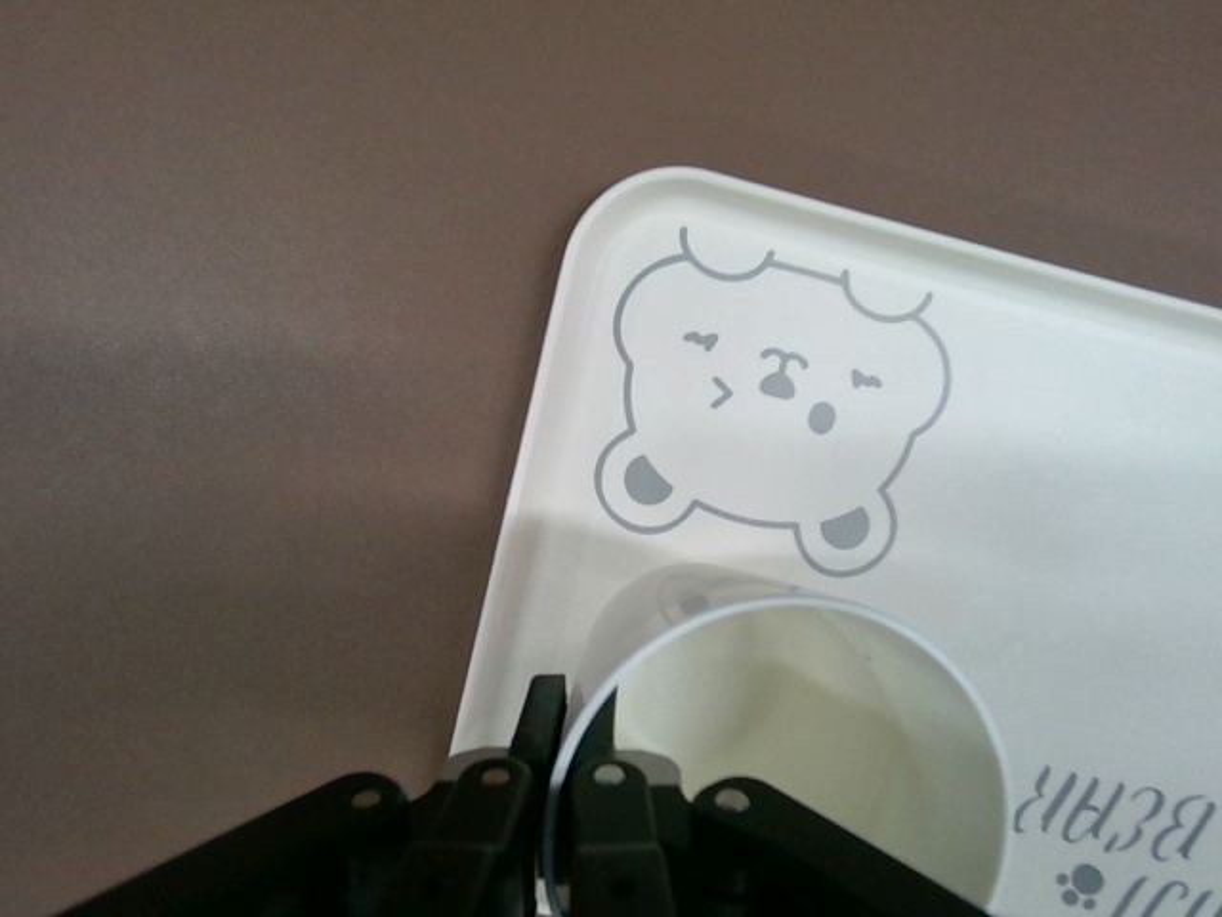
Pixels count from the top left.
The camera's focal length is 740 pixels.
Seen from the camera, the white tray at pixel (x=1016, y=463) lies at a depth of 23 cm.
